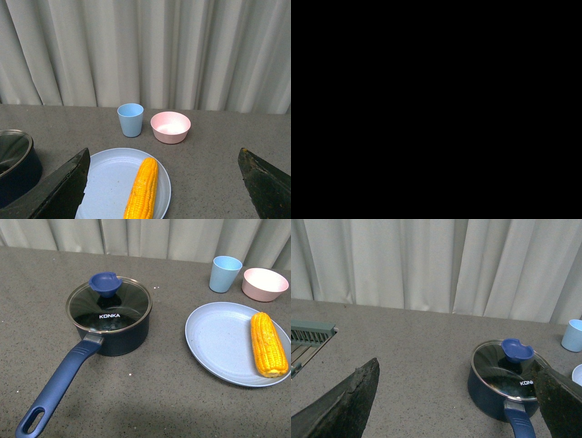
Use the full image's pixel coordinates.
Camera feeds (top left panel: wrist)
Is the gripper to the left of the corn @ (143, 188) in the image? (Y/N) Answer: N
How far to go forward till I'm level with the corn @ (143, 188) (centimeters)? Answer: 14.8 centimeters
